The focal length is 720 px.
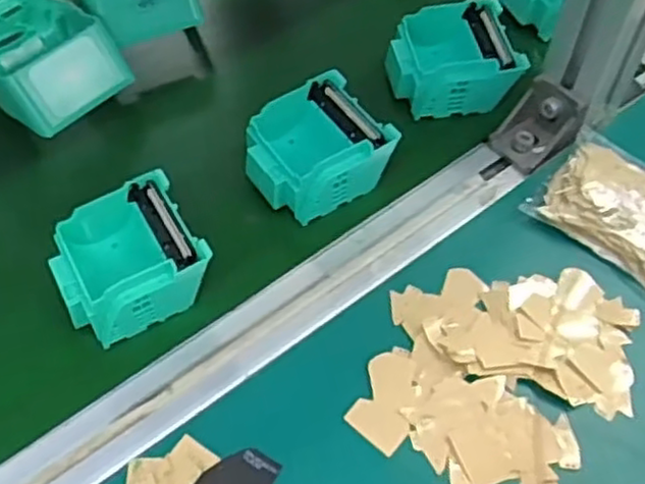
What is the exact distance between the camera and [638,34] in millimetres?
418

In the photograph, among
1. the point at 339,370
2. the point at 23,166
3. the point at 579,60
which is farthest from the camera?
the point at 23,166

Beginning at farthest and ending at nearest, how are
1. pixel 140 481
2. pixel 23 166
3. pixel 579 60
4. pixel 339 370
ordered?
pixel 23 166 → pixel 579 60 → pixel 339 370 → pixel 140 481

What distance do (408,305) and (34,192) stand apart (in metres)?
0.252

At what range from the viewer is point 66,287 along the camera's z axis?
1.269ft

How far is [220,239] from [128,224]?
61 mm

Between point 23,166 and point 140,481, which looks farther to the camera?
point 23,166

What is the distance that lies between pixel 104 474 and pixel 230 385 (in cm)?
7.6

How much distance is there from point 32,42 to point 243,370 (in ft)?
0.965

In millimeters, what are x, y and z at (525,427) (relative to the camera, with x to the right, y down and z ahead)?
(100, 91, 370)

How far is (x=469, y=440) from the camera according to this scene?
367mm

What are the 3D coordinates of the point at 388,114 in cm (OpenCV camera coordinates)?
(4.5, -8.9, 50.0)

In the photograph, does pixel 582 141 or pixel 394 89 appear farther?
pixel 394 89

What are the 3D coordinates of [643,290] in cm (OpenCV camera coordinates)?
(17.7, 2.6, 41.4)

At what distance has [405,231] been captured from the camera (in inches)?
17.13

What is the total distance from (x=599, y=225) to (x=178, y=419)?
25.8 cm

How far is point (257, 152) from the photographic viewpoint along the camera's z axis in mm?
442

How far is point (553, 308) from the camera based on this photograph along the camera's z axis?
1.336 ft

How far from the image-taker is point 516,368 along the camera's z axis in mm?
386

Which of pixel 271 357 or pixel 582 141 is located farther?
pixel 582 141

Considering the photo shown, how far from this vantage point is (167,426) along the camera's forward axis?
1.216ft

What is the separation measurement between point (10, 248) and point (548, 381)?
32.1 cm

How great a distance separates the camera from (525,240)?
432 mm
